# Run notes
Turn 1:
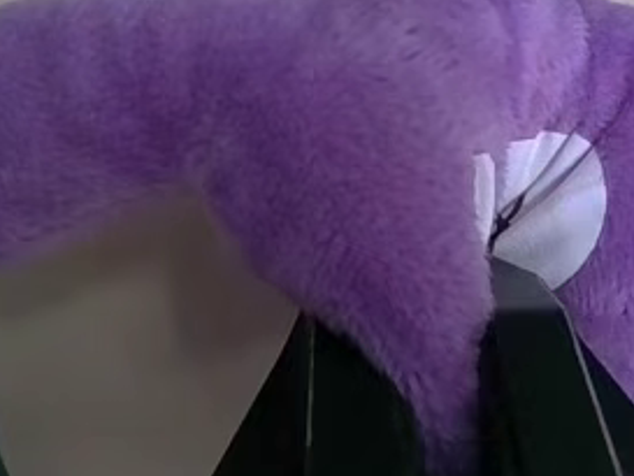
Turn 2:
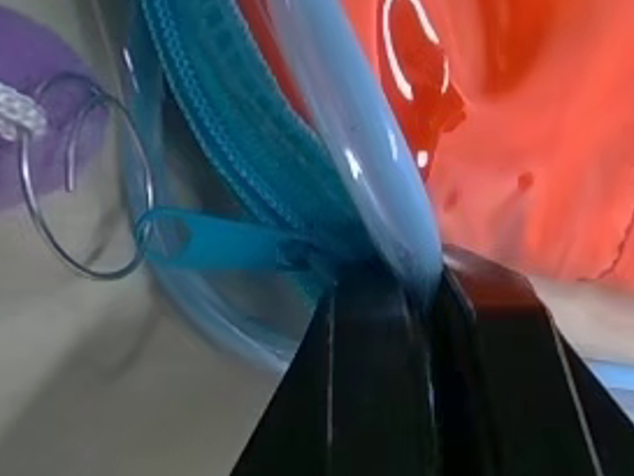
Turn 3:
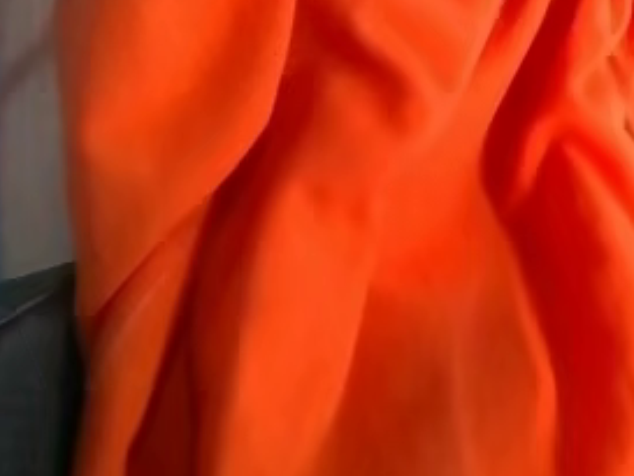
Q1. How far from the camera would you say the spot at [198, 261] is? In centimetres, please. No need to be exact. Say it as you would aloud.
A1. Nine centimetres.

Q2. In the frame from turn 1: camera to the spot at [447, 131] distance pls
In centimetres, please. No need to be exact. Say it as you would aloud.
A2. Seven centimetres.

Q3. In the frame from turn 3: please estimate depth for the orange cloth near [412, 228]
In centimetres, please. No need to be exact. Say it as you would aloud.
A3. Ten centimetres.

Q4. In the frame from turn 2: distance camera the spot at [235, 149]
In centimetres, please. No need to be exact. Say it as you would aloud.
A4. Ten centimetres.

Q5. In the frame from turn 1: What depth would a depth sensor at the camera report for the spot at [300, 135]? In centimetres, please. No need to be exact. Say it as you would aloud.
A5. Seven centimetres.

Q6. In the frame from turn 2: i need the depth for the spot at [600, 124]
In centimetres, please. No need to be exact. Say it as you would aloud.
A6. Thirteen centimetres.

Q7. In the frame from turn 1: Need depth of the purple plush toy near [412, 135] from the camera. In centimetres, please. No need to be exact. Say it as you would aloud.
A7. Seven centimetres.

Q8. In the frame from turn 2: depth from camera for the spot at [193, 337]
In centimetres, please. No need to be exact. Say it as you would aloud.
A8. Twelve centimetres.

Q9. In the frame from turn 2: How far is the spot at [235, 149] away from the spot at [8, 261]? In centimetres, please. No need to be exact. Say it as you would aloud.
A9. Three centimetres.

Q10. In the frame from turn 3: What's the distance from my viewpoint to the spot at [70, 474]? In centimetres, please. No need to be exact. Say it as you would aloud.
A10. Nine centimetres.

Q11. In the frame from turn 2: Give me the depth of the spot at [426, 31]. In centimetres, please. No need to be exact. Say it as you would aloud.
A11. Eleven centimetres.

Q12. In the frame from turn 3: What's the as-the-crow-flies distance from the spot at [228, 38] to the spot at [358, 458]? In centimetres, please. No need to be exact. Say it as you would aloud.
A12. Four centimetres.

